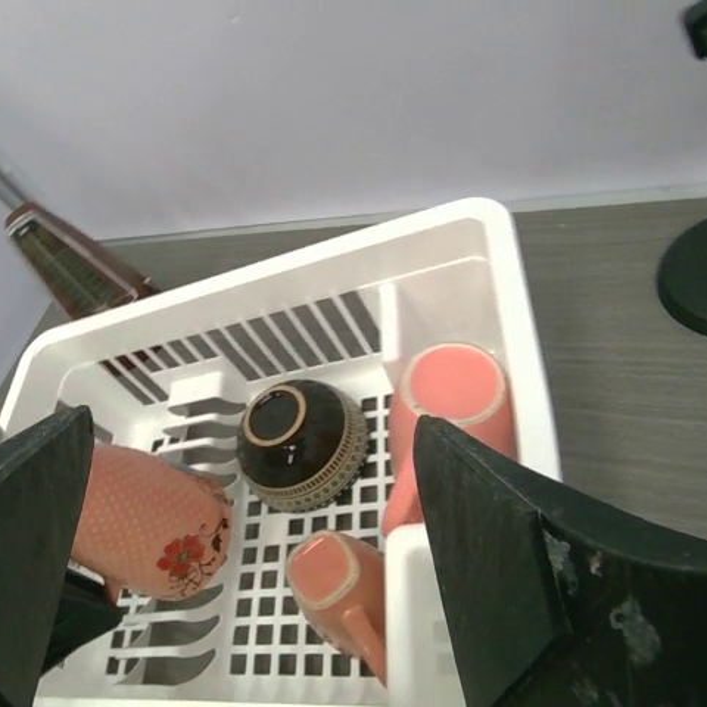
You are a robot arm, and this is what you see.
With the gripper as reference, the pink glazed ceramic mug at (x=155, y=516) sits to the left.
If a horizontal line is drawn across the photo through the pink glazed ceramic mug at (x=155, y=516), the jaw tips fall above it.
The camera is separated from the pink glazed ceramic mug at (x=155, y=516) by 349 mm.
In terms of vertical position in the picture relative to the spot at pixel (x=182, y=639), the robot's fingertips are further up.
